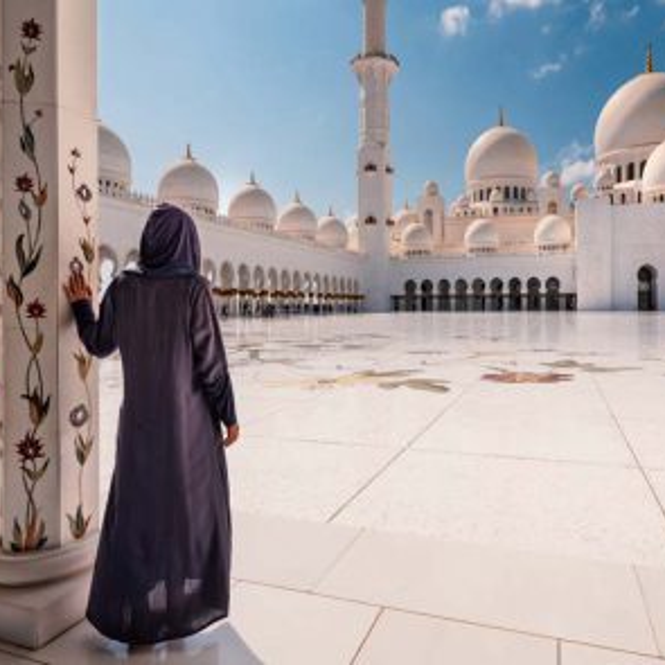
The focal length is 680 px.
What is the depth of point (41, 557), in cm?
275.8
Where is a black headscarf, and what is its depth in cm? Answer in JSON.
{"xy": [170, 244], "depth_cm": 264.0}
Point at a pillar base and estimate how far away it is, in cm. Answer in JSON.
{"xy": [34, 564], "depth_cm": 273.3}
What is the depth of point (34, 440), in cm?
273.0
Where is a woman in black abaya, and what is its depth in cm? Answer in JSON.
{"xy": [165, 445], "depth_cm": 258.4}
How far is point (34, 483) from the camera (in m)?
2.76
